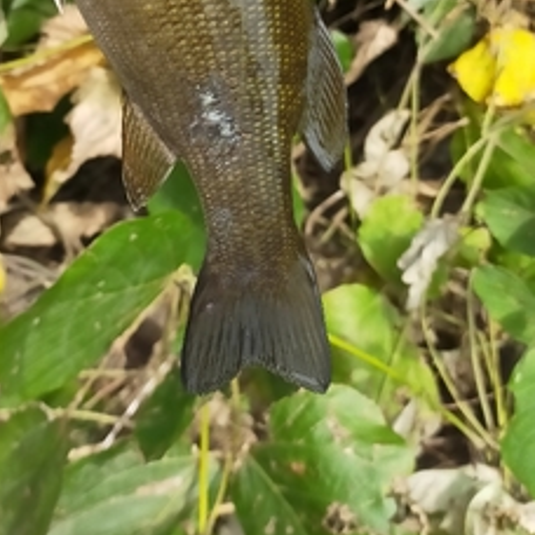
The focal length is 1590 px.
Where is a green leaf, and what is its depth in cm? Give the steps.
Position in the image: (92, 303)
Edge pixels: (3, 385), (186, 219)
Size in the image = √((186 − 3)² + (385 − 219)²) = 247 px
Real size ≈ 7.5 cm
Distance from the camera = focal length × real size ÷ size in the image = 1590 × 7.5 ÷ 247 = 48.3 cm
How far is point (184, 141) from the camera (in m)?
0.427
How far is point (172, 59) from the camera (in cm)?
41.6
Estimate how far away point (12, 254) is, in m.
0.623
